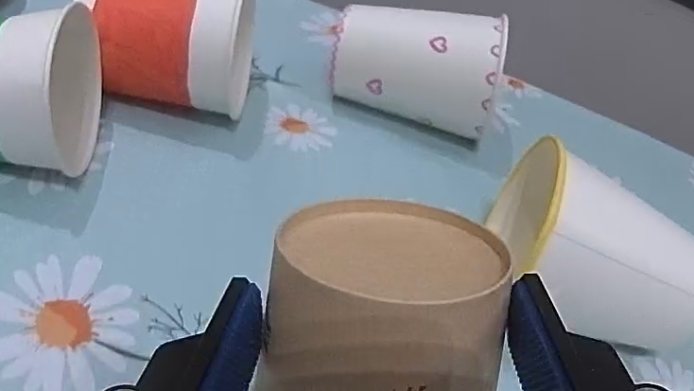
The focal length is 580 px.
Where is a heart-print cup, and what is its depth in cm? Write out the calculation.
Location: (433, 69)
Edges: (336, 50), (501, 80)
Size in pixels = √((501 - 336)² + (80 - 50)²) = 168 px
True size ≈ 9.0 cm
Distance = focal length × true size / size in pixels = 580 × 9.0 / 168 = 31.1 cm
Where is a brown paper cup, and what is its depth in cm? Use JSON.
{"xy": [375, 382], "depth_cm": 10.2}
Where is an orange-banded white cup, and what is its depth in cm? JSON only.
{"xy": [176, 44], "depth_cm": 25.9}
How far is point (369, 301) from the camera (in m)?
0.10
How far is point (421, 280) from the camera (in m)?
0.11
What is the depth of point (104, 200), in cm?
23.3
